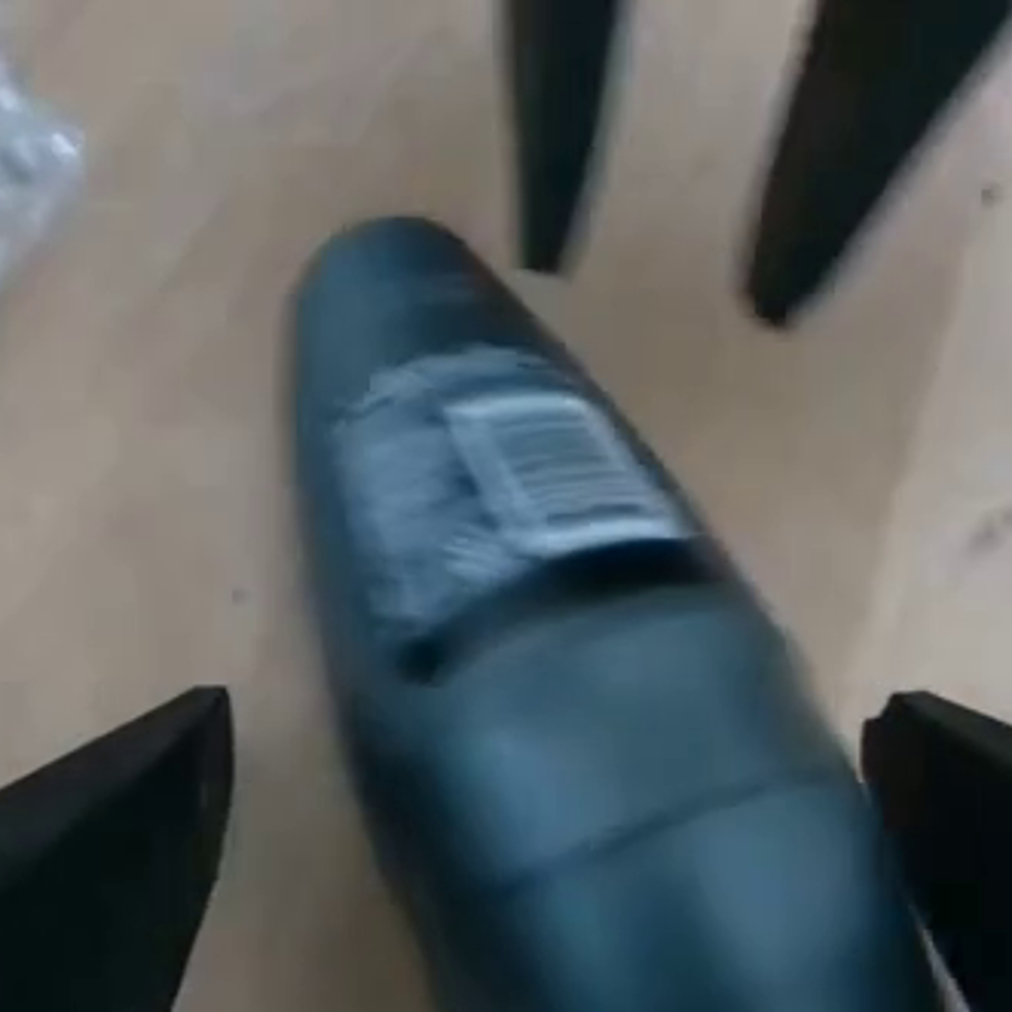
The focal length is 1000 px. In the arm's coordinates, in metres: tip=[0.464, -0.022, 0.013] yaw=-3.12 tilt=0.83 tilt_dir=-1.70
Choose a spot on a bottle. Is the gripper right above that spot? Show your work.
Bottle: pixel (533, 640)
Where the gripper would land: (545, 731)
Error right in the picture ≈ -0.008 m
Error up in the picture ≈ 0.000 m
Picture right, in the arm's axes = (cos(yaw), sin(yaw)) = (cos(-3.12), sin(-3.12)) = (-1.000, -0.022)
Picture up, in the arm's axes = (-sin(yaw), cos(yaw)) = (0.022, -1.000)
Move = error right × picture right + error up × picture up = -0.008 × (-1.000, -0.022) + 0.000 × (0.022, -1.000) = (0.008, 0.000) m
Goal = tip + move = (0.464, -0.022) + (0.008, 0.000) = (0.472, -0.022) m
Length of the move = √(0.008² + 0.000²) = 0.008 m
Lined up (within 0.02 m)? 0.008 < 0.02, so yes
